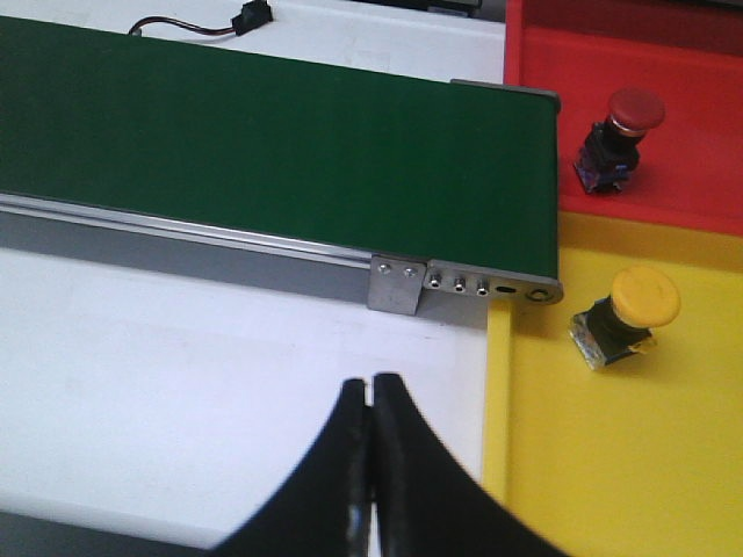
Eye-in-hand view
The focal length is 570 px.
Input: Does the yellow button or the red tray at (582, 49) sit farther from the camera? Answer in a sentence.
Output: The red tray, it's more distant.
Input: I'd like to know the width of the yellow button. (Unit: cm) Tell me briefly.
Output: Around 3.7 centimeters across.
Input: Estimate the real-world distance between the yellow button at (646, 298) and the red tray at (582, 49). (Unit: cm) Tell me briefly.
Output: Just about 31.1 centimeters.
